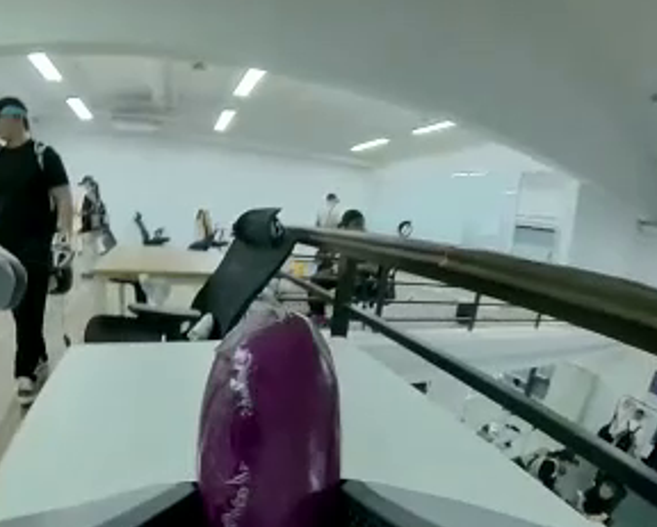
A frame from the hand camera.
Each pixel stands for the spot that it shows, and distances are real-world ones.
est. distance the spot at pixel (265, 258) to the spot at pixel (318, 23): 2.0 m.
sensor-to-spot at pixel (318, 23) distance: 2.4 m.
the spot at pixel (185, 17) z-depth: 2.0 m.
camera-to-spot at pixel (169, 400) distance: 0.4 m.
